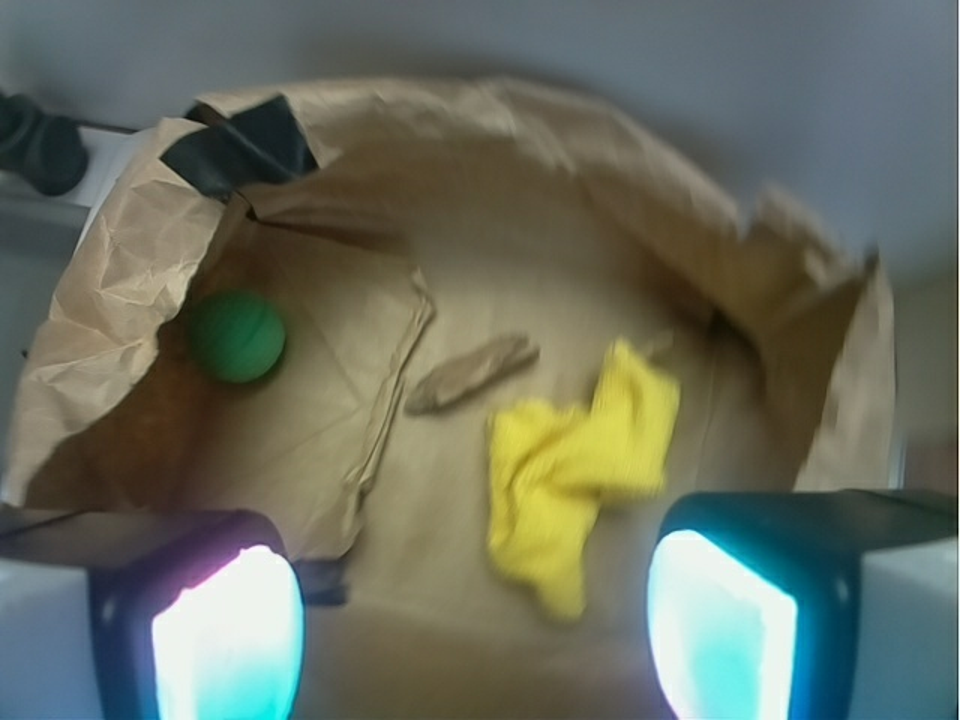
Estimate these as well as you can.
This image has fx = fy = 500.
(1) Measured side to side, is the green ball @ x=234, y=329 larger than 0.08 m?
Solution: No.
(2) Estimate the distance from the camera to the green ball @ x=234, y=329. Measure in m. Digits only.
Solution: 0.213
